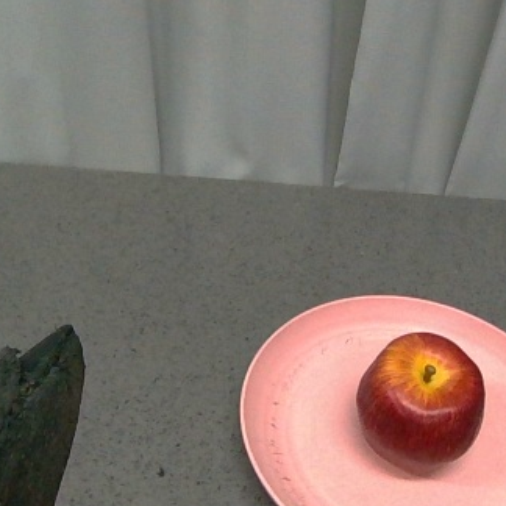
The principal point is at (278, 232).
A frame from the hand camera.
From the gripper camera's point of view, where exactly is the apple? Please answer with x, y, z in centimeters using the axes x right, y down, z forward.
8.5, 9.7, 37.1
